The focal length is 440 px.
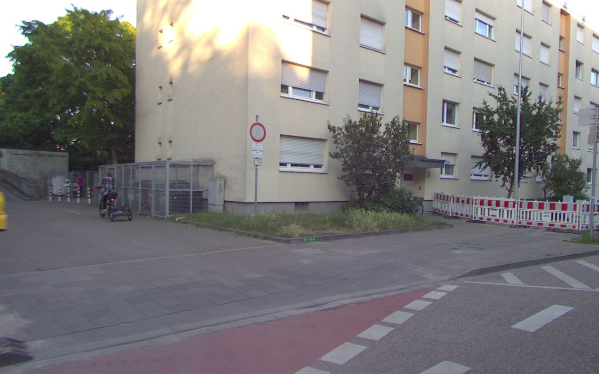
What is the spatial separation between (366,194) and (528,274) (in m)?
11.6

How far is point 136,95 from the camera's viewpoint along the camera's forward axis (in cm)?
2533

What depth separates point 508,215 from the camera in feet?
68.2

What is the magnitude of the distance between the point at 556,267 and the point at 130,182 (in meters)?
17.0

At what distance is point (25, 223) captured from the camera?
14425 mm

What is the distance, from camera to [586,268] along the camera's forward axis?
8.65 meters

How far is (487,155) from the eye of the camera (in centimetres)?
2234

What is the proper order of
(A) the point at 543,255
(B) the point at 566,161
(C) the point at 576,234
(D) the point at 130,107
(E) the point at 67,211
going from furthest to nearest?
(B) the point at 566,161 → (D) the point at 130,107 → (E) the point at 67,211 → (C) the point at 576,234 → (A) the point at 543,255

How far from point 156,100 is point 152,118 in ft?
3.12

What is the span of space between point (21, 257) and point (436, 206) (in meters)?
18.8

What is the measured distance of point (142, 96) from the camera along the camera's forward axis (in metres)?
24.4

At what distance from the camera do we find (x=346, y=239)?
1162cm

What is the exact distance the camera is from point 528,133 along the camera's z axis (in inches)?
793

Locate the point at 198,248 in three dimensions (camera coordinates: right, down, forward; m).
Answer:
(-2.16, 1.26, 9.35)

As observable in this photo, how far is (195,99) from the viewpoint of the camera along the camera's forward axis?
755 inches

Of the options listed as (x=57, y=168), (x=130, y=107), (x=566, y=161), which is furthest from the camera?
(x=57, y=168)

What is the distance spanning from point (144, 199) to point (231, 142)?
4.73m

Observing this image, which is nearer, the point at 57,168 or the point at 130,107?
the point at 130,107

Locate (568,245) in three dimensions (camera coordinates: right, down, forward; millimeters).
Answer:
(7163, 1488, 11493)

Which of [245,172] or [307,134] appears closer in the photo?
[245,172]

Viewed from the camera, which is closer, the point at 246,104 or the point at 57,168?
the point at 246,104

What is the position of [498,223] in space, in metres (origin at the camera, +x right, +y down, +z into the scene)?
(8.47, 1.49, 18.45)

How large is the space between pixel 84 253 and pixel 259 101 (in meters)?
9.03
